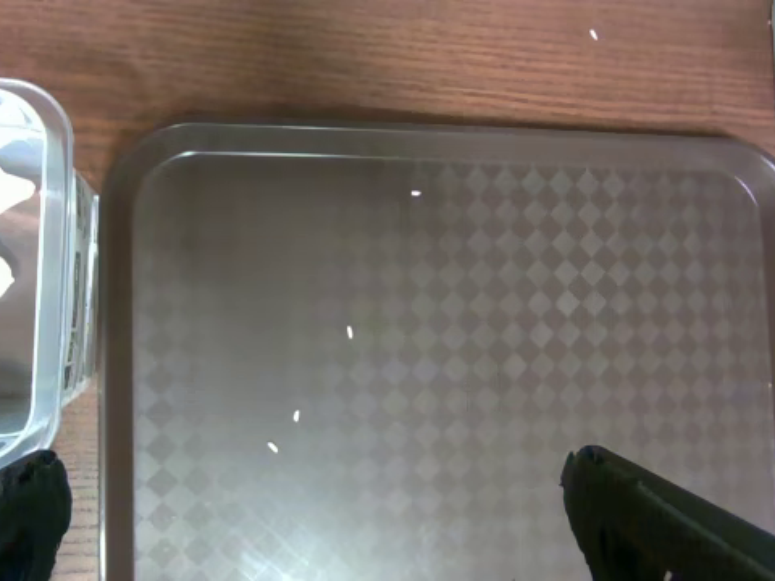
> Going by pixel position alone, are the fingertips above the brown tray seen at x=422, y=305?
No.
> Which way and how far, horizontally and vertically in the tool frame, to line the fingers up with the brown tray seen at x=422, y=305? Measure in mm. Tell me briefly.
Go 62 millimetres right and 64 millimetres down.
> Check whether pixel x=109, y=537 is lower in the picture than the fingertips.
Yes.
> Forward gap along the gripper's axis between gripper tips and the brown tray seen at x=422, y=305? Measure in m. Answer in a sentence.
Measured along the approach axis, the fingertips are short of the brown tray seen at x=422, y=305 by 0.190 metres.
